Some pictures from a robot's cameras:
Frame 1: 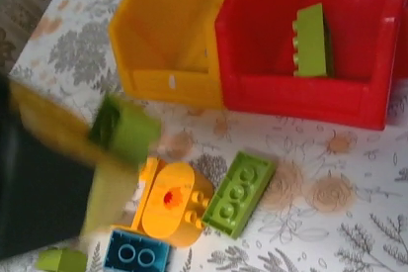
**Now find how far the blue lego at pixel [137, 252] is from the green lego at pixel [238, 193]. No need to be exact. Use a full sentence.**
The estimated distance from the blue lego at pixel [137, 252] to the green lego at pixel [238, 193] is 94 mm.

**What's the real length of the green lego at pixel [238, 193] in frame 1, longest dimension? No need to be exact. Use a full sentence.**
Along its longest axis, the green lego at pixel [238, 193] in frame 1 measures 65 mm.

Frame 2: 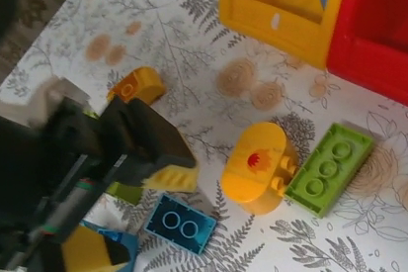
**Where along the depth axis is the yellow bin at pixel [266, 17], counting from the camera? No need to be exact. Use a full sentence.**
The camera sees the yellow bin at pixel [266, 17] at a depth of 303 mm.

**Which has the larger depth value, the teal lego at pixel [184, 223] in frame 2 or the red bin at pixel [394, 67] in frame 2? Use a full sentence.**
Of the two, the teal lego at pixel [184, 223] in frame 2 and the red bin at pixel [394, 67] in frame 2, the farther is the teal lego.

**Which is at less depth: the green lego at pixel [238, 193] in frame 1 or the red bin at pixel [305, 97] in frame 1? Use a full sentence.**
Depth-wise, of the green lego at pixel [238, 193] in frame 1 and the red bin at pixel [305, 97] in frame 1, the nearer is the red bin.

